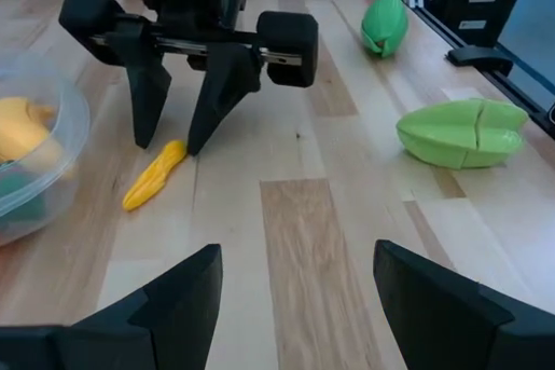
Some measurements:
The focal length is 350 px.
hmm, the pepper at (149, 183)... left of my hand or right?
Left
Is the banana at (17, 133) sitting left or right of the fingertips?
Left
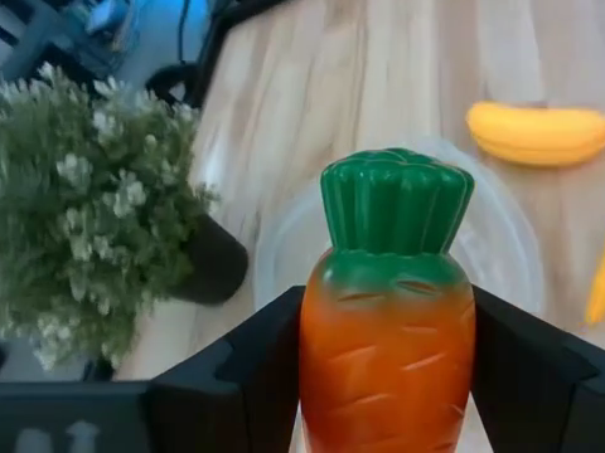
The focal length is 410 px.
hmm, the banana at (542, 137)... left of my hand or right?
Right
